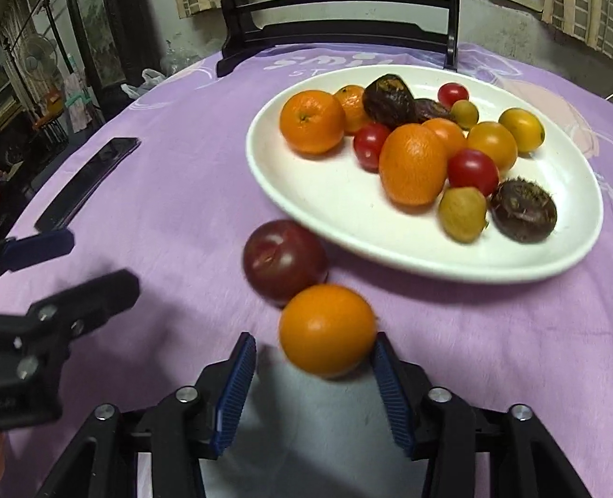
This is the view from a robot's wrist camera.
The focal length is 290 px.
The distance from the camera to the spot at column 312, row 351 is 100 mm.
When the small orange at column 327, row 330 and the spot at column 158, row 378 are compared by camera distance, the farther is the spot at column 158, row 378.
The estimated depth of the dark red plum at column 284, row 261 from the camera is 118 mm.
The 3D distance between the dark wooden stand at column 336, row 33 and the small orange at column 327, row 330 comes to 433 mm.
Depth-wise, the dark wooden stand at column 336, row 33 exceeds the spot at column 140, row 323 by 200 mm.
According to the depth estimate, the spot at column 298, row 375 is 120 mm from the camera.
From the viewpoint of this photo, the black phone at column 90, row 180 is 254 mm away.
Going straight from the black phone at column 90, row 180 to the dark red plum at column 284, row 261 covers 283 mm.
